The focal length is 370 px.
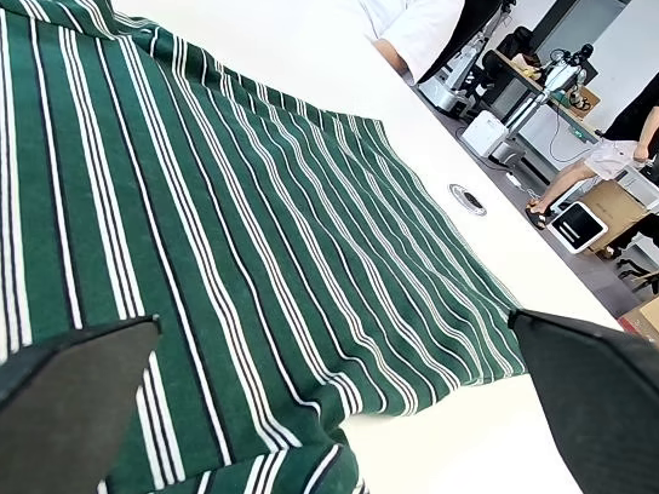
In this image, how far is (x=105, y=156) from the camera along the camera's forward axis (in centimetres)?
20.6

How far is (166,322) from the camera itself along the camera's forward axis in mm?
154

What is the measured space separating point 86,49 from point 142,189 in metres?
0.134

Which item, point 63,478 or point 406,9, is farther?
point 406,9

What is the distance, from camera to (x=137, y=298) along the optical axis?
0.510 feet

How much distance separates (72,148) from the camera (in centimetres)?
19.8

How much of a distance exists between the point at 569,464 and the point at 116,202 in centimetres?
20.4

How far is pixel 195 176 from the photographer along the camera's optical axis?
0.234m

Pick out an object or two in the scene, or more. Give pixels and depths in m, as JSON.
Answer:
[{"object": "striped cloth", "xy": [206, 240], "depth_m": 0.201}]

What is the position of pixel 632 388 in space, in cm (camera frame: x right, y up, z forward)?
(4.9, -2.3, 5.5)

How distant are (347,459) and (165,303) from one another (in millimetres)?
99

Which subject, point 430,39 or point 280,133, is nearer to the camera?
point 280,133

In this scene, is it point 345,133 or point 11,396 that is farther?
point 345,133

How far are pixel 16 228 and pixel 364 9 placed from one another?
1.146 meters

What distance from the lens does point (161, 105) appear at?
26.6cm

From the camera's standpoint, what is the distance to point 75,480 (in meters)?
0.065

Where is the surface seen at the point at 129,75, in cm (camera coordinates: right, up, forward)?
(-13.6, 11.6, 26.8)

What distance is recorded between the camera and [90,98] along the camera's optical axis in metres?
0.231
